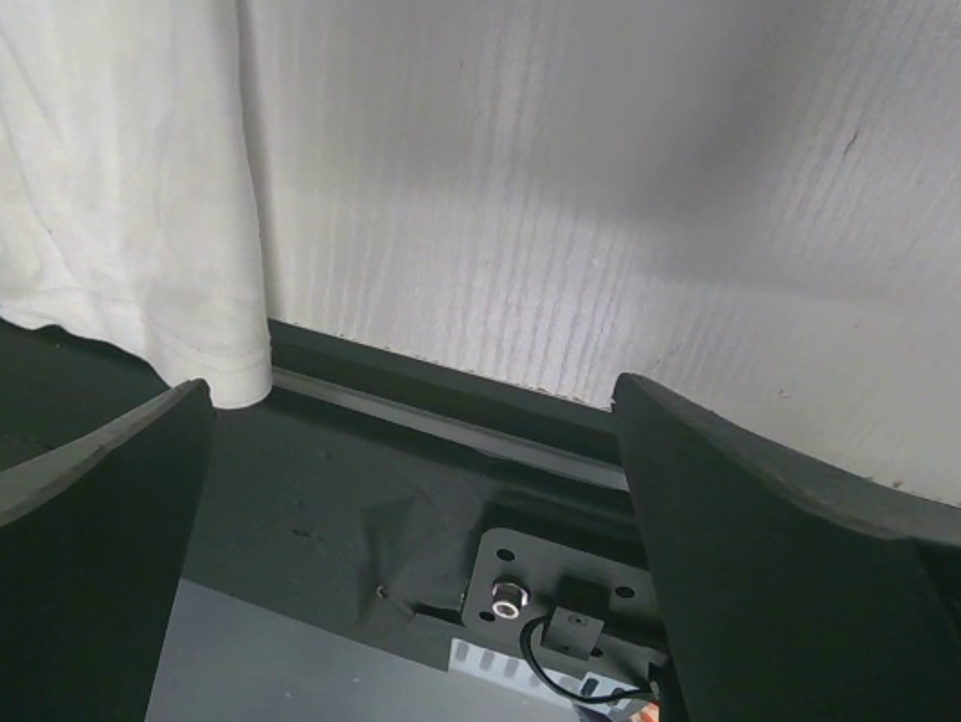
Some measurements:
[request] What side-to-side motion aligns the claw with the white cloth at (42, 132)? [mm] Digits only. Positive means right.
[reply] -105
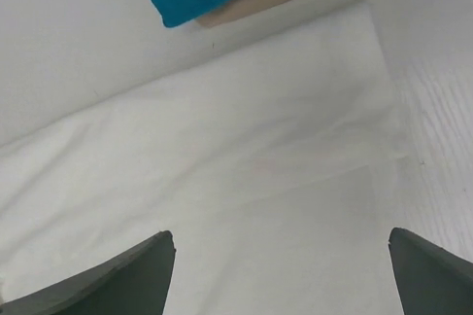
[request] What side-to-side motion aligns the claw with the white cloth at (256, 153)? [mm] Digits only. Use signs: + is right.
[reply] -20
